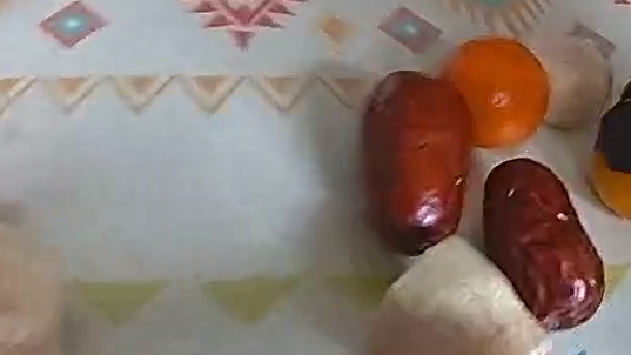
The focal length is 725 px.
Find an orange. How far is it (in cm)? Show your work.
Location: (499, 91)
Endpoints: (476, 39), (527, 139)
Apparent span = sqrt((527 - 476)^2 + (139 - 39)^2) = 112 px
Real span: about 3.2 cm
Depth = focal length * real span / apparent span = 725 * 3.2 / 112 = 20.7 cm
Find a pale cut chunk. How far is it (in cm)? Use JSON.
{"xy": [457, 341], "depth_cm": 14.5}
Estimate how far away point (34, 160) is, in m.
0.180
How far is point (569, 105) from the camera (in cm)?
22.0
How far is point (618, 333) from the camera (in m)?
0.180
